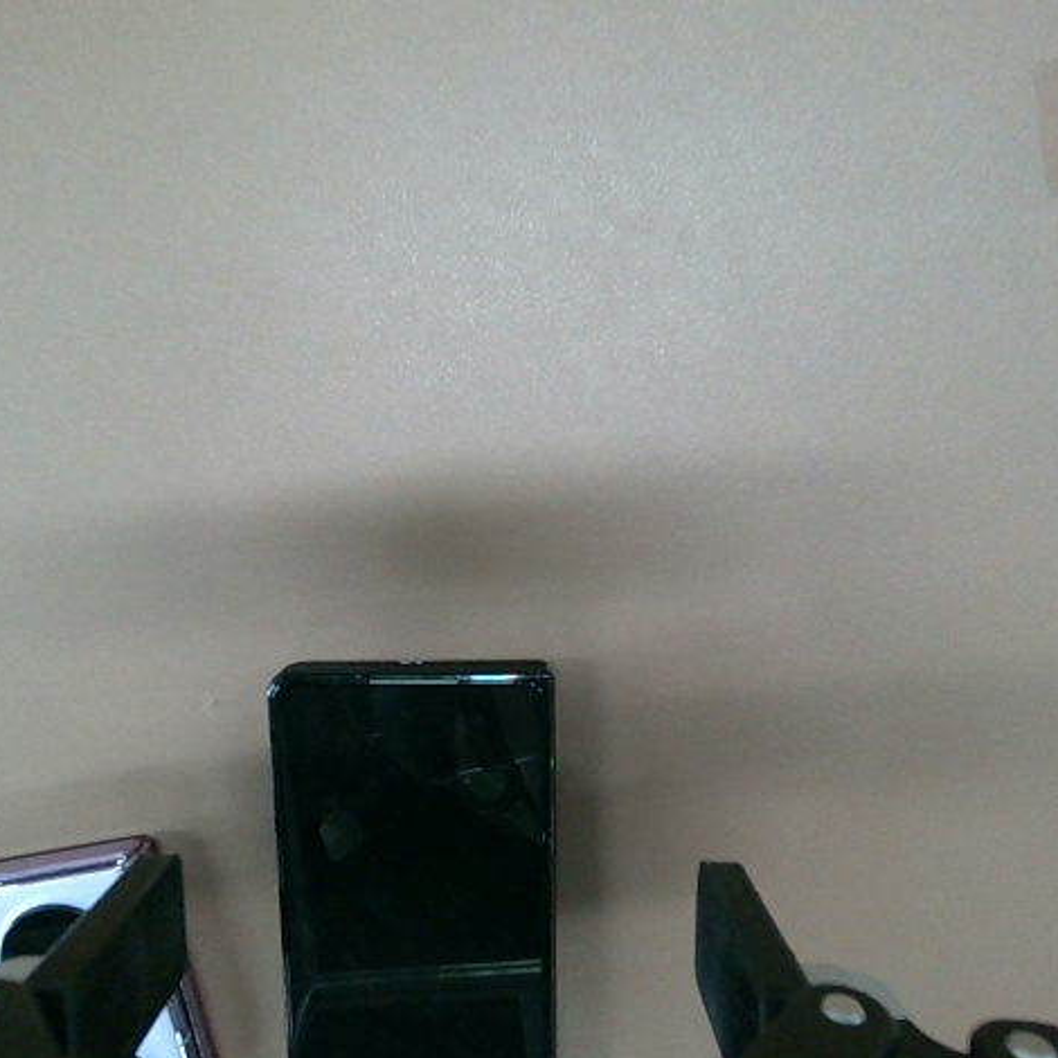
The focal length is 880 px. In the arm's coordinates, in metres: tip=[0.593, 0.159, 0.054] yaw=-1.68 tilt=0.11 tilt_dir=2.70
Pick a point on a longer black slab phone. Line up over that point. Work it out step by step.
Longer black slab phone: at (417, 865)
Going straight down, the gripper lands at: (463, 764)
Error right in the picture ≈ -0.012 m
Error up in the picture ≈ -0.026 m
Picture right, in the arm's axes = (cos(yaw), sin(yaw)) = (cos(-1.68), sin(-1.68)) = (-0.109, -0.994)
Picture up, in the arm's axes = (-sin(yaw), cos(yaw)) = (0.994, -0.109)
Move = error right × picture right + error up × picture up = -0.012 × (-0.109, -0.994) + (-0.026) × (0.994, -0.109) = (-0.025, 0.015) m
Goal = tip + move = (0.593, 0.159) + (-0.025, 0.015) = (0.568, 0.174) m
Length of the move = √((-0.025)² + 0.015²) = 0.029 m
Lined up before moving (within 0.02 m)? 0.029 ≥ 0.02, so no
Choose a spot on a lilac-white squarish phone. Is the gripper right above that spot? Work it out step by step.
Lilac-white squarish phone: at (7, 933)
Going straight down, the gripper lands at: (463, 764)
Error right in the picture ≈ -0.116 m
Error up in the picture ≈ -0.043 m
Picture right, in the arm's axes = (cos(yaw), sin(yaw)) = (cos(-1.68), sin(-1.68)) = (-0.109, -0.994)
Picture up, in the arm's axes = (-sin(yaw), cos(yaw)) = (0.994, -0.109)
Move = error right × picture right + error up × picture up = -0.116 × (-0.109, -0.994) + (-0.043) × (0.994, -0.109) = (-0.030, 0.120) m
Goal = tip + move = (0.593, 0.159) + (-0.030, 0.120) = (0.563, 0.279) m
Length of the move = √((-0.030)² + 0.120²) = 0.124 m
Lined up (within 0.02 m)? 0.124 ≥ 0.02, so no
